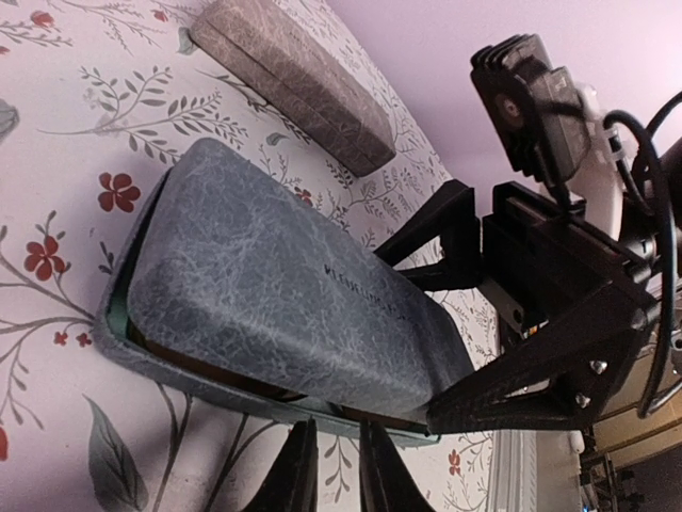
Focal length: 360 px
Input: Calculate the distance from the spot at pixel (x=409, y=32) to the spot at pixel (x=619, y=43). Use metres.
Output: 0.378 m.
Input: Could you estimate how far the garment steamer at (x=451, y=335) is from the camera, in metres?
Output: I don't see any garment steamer in this image.
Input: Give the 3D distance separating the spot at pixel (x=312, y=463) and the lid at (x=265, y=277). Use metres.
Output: 0.043 m.
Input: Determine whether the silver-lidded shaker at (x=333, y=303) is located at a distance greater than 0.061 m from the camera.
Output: I can't see the silver-lidded shaker here.
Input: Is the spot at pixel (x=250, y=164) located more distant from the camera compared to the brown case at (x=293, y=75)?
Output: No.
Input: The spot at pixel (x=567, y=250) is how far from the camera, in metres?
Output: 0.125 m.
